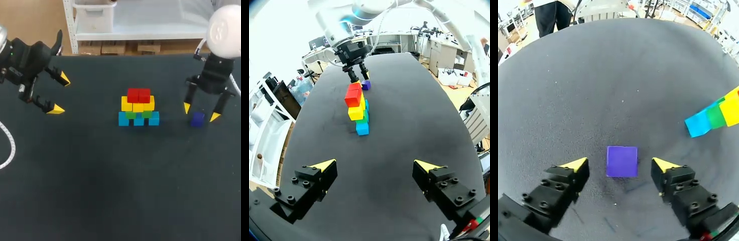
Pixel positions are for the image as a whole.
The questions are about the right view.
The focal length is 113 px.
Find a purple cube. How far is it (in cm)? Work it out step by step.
Location: (621, 160)
Edges: (606, 161), (637, 161)
Span in the image = 637 − 606 = 31 px
Actual span ≈ 2.9 cm
Depth = focal length × actual span ÷ span in the image = 113 × 2.9 ÷ 31 = 10.6 cm
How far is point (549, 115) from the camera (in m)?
0.130
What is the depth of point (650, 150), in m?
0.133
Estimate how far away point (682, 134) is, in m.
0.146
